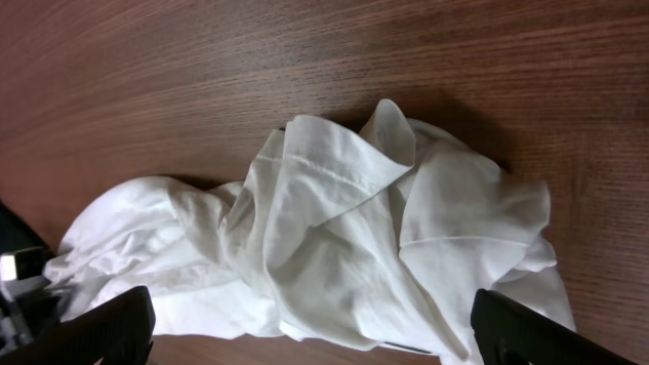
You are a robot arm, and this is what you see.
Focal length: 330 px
Operator: What is the depth value of point <610, 238> in cm?
Robot: ~15.7 cm
Operator: Estimate how far point <424, 93> lies from point <530, 41> in the physical scene. In cm, please.
Robot: ~5.0 cm
Operator: From the viewpoint of this shot, is point <410, 140> under 40 cm away? Yes or no?
Robot: yes
Operator: Find the depth of point <372, 205>. In cm, please.
Robot: ~15.4 cm
